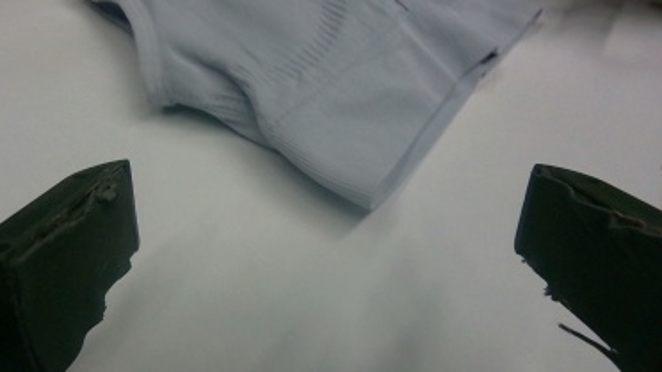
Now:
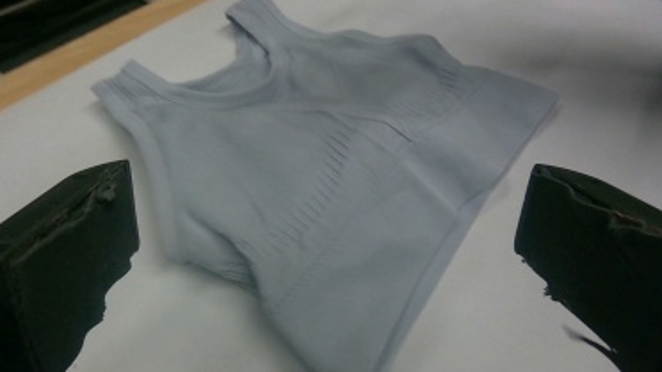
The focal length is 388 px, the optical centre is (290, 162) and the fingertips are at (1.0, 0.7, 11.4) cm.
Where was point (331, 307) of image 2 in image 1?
[335, 129]
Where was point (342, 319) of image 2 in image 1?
[347, 141]
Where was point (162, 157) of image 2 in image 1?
[147, 8]
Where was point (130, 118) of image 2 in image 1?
out of view
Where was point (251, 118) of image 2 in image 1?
out of view
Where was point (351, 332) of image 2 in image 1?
[357, 152]
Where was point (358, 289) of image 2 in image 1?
[362, 121]
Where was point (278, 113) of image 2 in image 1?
out of view
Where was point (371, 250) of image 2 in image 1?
[373, 92]
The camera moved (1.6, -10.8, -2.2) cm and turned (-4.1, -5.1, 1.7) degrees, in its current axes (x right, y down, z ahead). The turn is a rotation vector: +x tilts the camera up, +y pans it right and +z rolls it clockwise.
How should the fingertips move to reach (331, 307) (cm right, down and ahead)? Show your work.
In image 1: (335, 129)
Lens distortion: small
Without the rotation = (335, 129) rotated by (4.1, 5.1, -1.7) degrees = (370, 98)
Disparity in y = 98 - 307 = -209 px
Pixels from centre = 98 - 162 = -64 px
Depth = (focal length * move down - pixels from centre * move ahead) / disparity = (388 * (-10.8) - (-64) * (-2.2)) / (-209) = (-4190.4 - 140.8) / (-209) = -4331.2 / (-209) = 20.7 cm
Right of the camera = (x - centre x) * depth / focal length = (331 - 290) * 20.7 / 388 = 2.2 cm
Down from the camera = (y - centre y) * depth / focal length = (307 - 162) * 20.7 / 388 = 7.7 cm
Offset = (right, down, depth) - fingertips = (2.2, 7.7, 20.7) - (1.0, 0.7, 11.4) = (1.2, 7.0, 9.3) cm
Is that point where the fingertips would close? no
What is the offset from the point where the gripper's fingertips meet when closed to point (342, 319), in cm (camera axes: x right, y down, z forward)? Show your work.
In image 1: (347, 141)
Lens distortion: small
Without the rotation = (347, 141) rotated by (4.1, 5.1, -1.7) degrees = (382, 110)
Disparity in y = 110 - 319 = -209 px
Pixels from centre = 110 - 162 = -52 px
Depth = (focal length * move down - pixels from centre * move ahead) / disparity = (388 * (-10.8) - (-52) * (-2.2)) / (-209) = (-4190.4 - 114.4) / (-209) = -4304.8 / (-209) = 20.6 cm
Right of the camera = (x - centre x) * depth / focal length = (342 - 290) * 20.6 / 388 = 2.8 cm
Down from the camera = (y - centre y) * depth / focal length = (319 - 162) * 20.6 / 388 = 8.3 cm
Offset = (right, down, depth) - fingertips = (2.8, 8.3, 20.6) - (1.0, 0.7, 11.4) = (1.8, 7.6, 9.2) cm
Is that point where the fingertips would close? no
